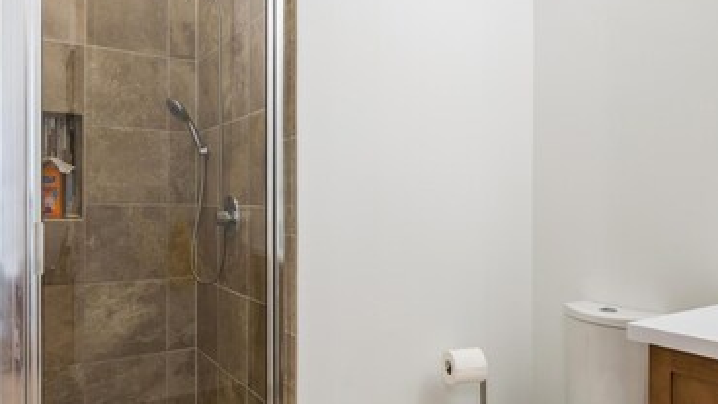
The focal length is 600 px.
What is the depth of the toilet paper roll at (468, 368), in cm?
190.3
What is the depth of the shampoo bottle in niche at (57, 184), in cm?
148.8
